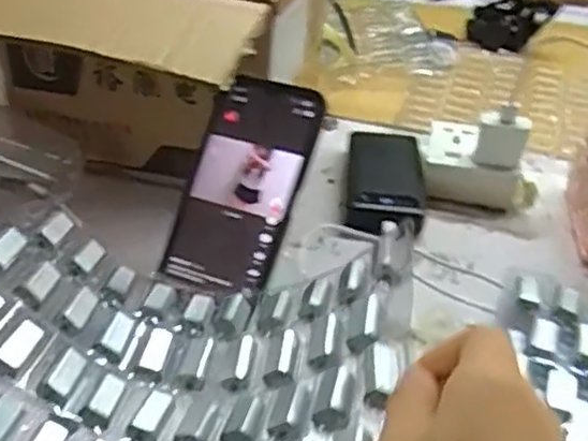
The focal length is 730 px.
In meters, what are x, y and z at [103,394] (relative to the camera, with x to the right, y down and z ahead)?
(-0.090, 0.082, 0.330)

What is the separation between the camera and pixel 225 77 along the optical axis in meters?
0.528

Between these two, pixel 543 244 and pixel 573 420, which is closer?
pixel 573 420

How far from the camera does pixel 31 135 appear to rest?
67.0cm

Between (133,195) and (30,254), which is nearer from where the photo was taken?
(30,254)

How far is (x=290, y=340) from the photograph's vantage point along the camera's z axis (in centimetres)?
35.8

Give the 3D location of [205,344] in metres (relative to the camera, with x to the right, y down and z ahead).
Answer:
(-0.047, 0.066, 0.374)

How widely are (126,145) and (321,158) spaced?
20.6 centimetres

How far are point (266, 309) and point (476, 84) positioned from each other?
1.939ft

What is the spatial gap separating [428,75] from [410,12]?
236 millimetres

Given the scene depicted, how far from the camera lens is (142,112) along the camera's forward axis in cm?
66.9

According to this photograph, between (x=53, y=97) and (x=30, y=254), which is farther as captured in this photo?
(x=53, y=97)

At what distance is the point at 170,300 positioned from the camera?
405 mm

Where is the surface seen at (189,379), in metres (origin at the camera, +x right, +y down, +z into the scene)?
(-0.053, 0.081, 0.359)

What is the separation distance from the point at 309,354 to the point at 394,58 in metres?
0.638

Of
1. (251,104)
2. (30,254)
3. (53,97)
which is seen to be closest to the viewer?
(30,254)

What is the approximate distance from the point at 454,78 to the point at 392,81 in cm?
7.2

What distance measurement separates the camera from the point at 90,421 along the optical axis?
1.050 feet

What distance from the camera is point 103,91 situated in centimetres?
66.8

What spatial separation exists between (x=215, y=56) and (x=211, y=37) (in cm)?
2.1

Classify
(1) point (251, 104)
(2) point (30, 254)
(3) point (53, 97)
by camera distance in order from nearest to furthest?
1. (2) point (30, 254)
2. (1) point (251, 104)
3. (3) point (53, 97)

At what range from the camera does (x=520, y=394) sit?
0.219 metres

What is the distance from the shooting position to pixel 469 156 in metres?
0.713
